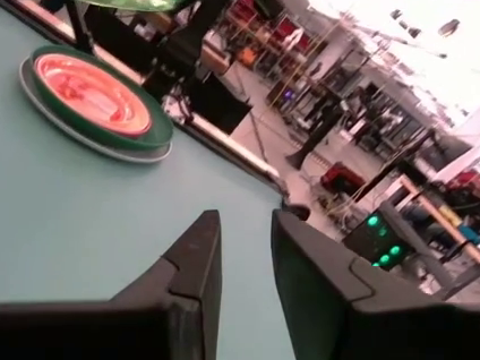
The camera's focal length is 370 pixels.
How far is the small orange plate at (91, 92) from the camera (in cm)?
55.5
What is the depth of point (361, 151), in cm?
490.3
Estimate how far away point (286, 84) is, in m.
4.965
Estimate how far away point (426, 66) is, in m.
4.447
